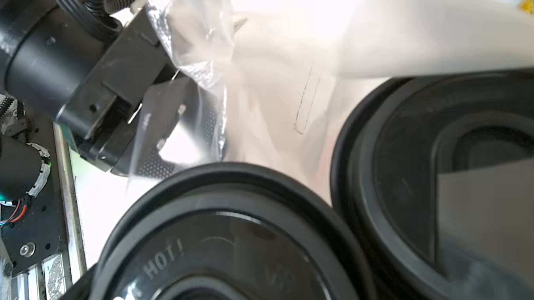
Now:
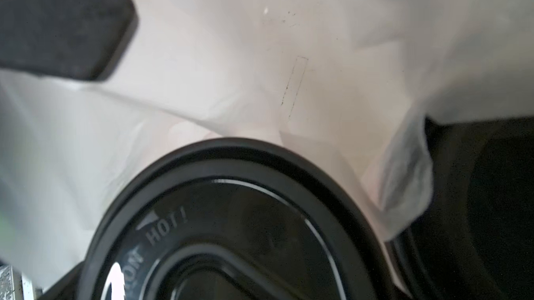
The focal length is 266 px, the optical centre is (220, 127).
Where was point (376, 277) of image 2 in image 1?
on the gripper
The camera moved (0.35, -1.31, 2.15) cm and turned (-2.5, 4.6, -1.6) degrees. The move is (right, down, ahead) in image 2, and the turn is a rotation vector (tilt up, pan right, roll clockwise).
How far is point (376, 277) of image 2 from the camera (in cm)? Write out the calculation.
Match in image 1: it moves with the camera, so can't triangulate
Depth by eye: about 6.8 cm
